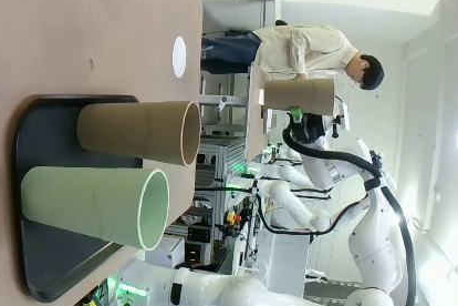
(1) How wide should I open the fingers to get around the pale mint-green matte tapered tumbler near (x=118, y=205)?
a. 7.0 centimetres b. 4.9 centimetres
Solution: a.
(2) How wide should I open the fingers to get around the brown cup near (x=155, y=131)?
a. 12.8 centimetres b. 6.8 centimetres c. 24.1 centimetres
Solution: b.
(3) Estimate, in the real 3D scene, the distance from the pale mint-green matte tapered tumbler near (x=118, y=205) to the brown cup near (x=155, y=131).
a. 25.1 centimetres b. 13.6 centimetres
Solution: b.
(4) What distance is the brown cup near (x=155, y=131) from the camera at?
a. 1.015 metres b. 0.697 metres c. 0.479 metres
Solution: c.
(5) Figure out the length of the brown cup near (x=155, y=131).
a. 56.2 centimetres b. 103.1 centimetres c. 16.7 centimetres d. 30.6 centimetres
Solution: c.
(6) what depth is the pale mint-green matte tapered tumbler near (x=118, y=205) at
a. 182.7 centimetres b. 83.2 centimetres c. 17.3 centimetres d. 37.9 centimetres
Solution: d.
